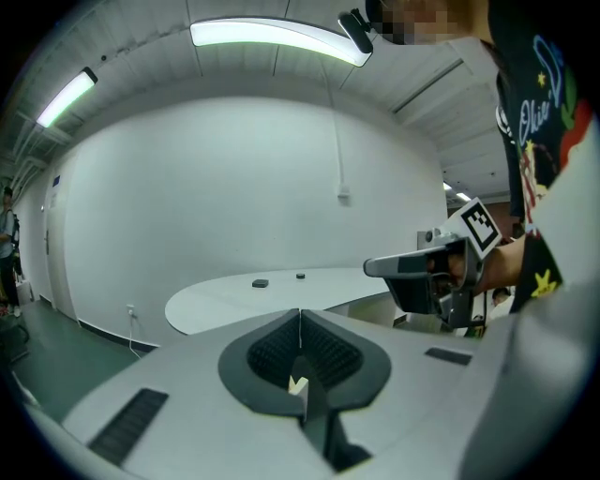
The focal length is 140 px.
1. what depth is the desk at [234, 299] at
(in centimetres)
around 50.0 cm
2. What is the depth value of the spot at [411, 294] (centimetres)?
around 17.0 cm
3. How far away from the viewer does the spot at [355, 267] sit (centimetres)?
around 109.9 cm
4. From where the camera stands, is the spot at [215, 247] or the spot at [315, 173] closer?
the spot at [215, 247]
